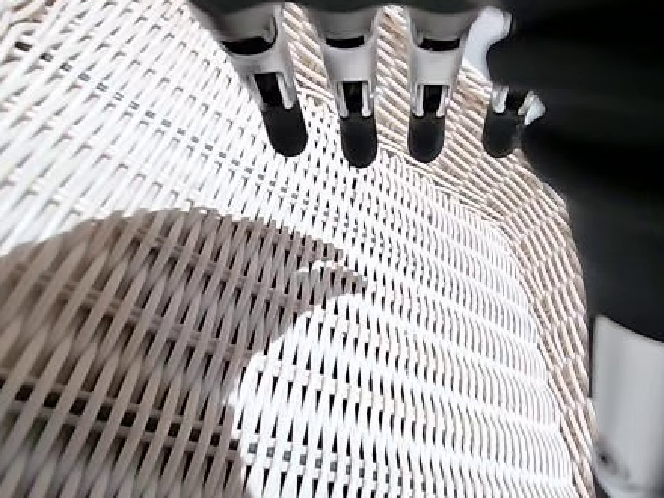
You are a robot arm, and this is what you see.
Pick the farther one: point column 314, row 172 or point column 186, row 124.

point column 314, row 172

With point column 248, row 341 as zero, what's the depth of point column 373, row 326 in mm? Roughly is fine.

approximately 39 mm

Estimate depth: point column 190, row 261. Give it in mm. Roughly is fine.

approximately 176 mm

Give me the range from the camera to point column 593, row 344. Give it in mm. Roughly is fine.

approximately 67 mm

